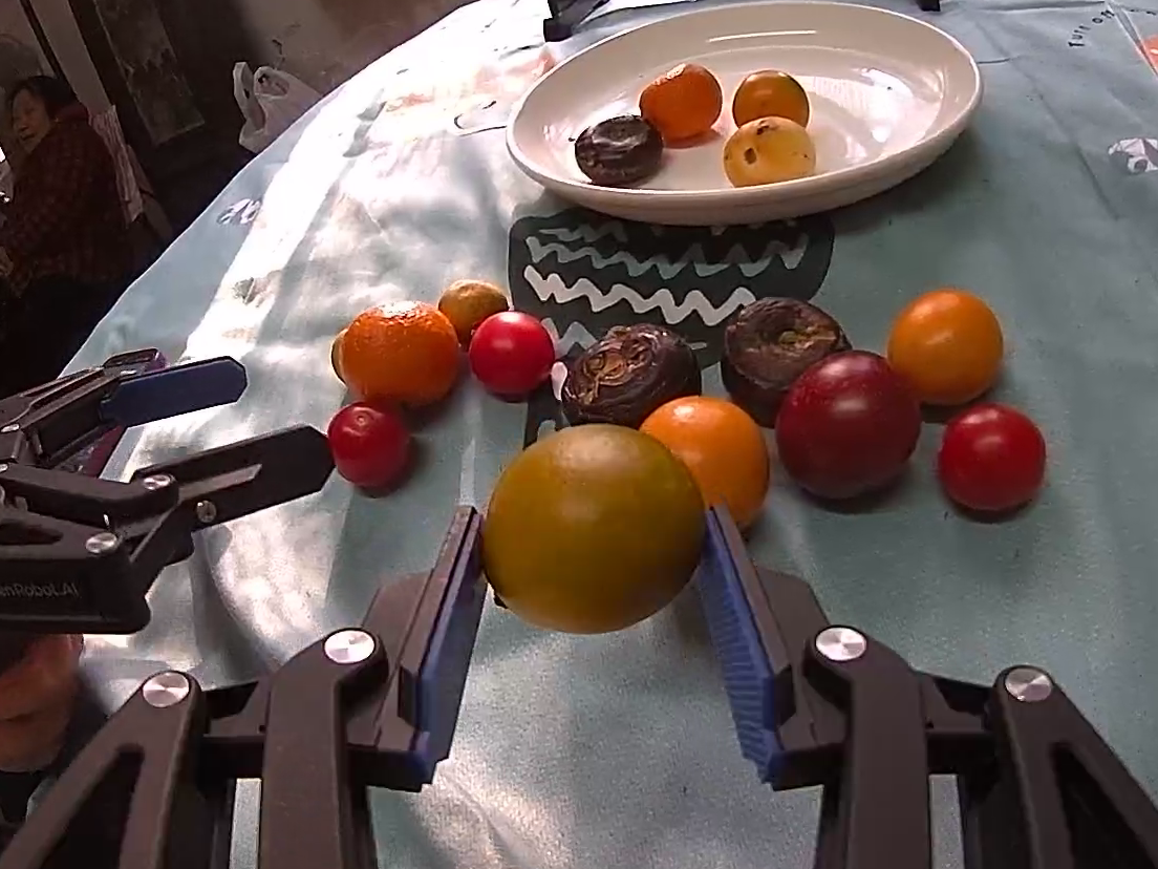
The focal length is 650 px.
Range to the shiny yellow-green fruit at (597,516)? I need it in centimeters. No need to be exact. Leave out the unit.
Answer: 10
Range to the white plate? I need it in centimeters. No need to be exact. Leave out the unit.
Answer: 32
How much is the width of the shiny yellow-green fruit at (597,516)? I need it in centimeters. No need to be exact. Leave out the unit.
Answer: 4
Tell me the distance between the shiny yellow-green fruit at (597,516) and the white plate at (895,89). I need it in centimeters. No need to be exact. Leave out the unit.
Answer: 32
